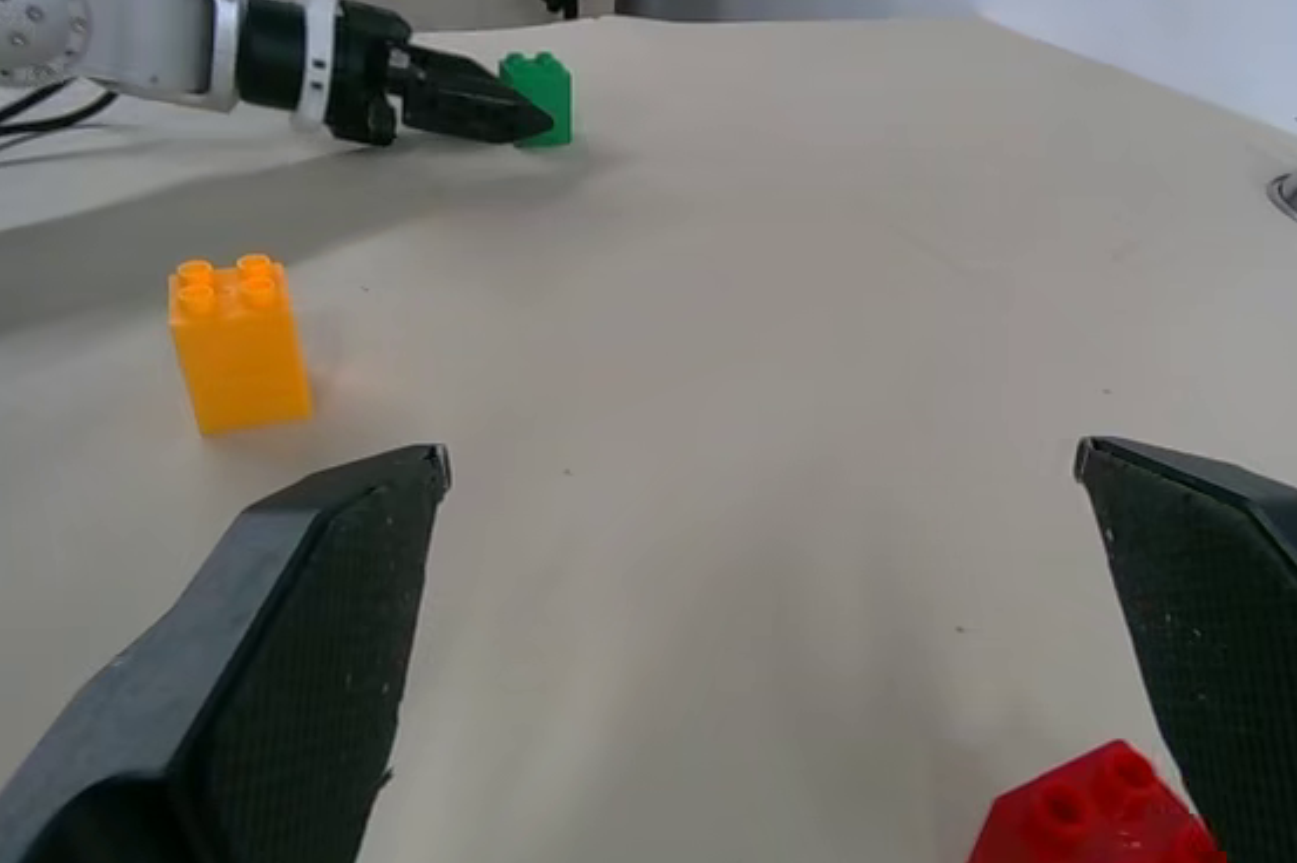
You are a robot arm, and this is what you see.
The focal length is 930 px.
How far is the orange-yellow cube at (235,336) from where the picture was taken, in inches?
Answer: Roughly 10.2 inches.
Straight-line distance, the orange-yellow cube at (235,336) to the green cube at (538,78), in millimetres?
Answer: approx 260 millimetres
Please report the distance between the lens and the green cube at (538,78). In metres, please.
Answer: The depth is 0.471 metres.
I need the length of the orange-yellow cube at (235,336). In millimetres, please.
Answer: around 46 millimetres
